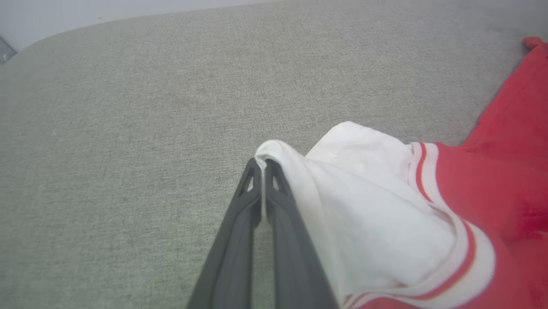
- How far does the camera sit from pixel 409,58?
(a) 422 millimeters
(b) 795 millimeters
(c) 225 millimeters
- c
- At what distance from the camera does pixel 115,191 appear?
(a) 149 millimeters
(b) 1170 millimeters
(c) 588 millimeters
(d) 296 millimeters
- a
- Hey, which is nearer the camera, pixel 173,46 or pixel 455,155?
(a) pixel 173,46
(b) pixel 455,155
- b
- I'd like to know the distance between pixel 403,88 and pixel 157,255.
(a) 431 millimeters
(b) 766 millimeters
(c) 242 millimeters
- c
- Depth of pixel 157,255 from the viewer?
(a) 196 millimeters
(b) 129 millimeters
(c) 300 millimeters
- b
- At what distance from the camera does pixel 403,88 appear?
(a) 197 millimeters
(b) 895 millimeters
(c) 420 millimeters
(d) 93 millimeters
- a
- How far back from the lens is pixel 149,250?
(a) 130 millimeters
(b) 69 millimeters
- a
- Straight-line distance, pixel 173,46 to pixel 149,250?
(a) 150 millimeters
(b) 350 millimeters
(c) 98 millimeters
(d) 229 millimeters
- d
